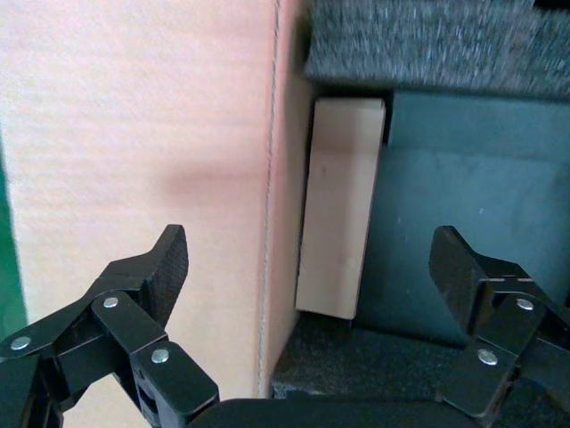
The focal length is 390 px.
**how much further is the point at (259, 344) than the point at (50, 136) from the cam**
7.4 centimetres

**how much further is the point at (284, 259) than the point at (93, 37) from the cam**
10.0 centimetres

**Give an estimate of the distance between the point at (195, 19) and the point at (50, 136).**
10.8 centimetres

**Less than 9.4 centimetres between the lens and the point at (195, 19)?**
No

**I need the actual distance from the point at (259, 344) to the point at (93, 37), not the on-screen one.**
23.2 centimetres

